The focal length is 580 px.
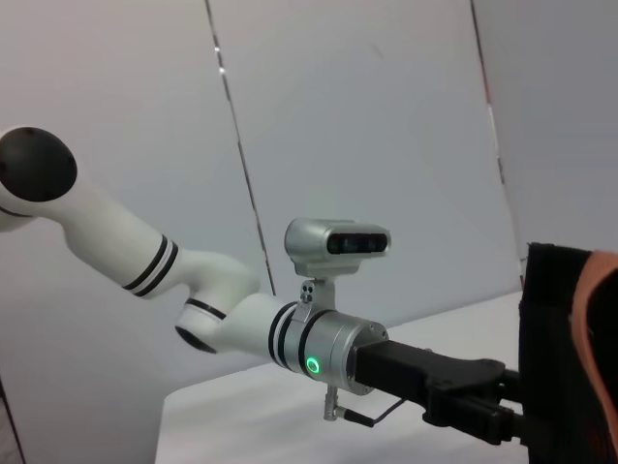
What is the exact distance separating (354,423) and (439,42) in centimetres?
56.8

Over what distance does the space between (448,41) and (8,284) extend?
73.5 centimetres

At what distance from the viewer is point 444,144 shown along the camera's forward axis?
36.25 inches

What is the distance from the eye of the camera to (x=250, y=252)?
35.25 inches

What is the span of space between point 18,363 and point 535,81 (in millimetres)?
851

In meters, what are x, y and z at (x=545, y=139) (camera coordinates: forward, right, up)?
(0.868, 0.349, 0.136)

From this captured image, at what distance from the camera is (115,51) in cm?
82.9

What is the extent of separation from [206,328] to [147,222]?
31.1cm

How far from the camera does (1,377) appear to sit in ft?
2.817

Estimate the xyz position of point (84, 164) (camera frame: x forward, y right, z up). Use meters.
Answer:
(0.841, -0.318, 0.096)

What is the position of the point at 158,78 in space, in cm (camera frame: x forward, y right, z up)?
(84.2, -21.4, 21.8)

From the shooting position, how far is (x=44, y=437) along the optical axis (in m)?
0.880

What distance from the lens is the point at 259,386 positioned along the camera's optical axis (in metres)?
0.845

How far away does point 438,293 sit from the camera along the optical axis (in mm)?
952

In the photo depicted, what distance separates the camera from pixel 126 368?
887mm

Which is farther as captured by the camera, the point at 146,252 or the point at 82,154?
the point at 82,154

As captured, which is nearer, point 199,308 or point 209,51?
point 199,308

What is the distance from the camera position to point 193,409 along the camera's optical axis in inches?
32.13

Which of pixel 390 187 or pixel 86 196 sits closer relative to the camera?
pixel 86 196

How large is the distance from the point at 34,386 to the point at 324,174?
0.528 meters

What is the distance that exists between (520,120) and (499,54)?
0.103 metres
